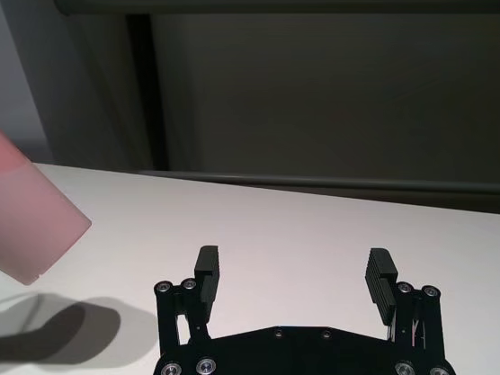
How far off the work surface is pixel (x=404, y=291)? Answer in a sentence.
It's 12.0 centimeters up.
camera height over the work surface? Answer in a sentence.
The camera is at 22.1 centimeters.
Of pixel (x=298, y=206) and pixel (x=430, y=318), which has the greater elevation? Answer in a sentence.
It's pixel (x=430, y=318).
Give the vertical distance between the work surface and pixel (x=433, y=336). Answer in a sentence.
Its height is 11.6 centimeters.
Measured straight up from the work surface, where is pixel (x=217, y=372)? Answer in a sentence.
Its height is 12.7 centimeters.
